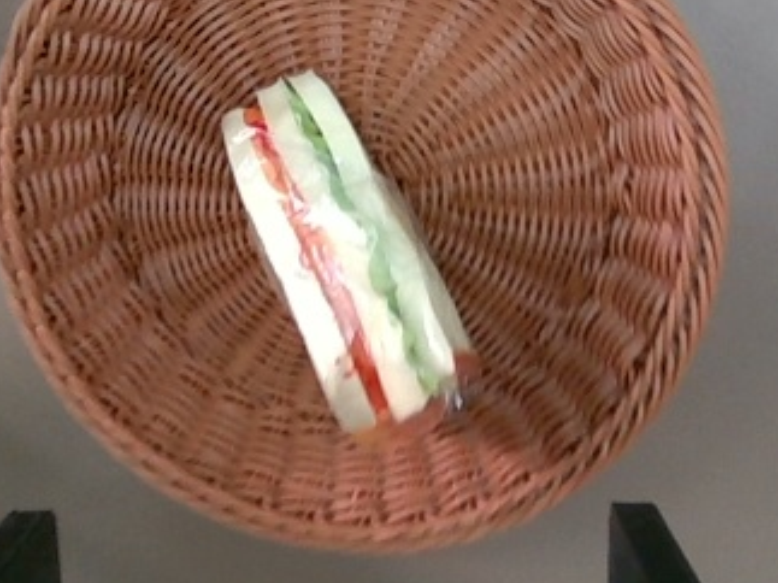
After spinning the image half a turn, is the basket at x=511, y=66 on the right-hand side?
no
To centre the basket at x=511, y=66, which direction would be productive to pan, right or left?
right
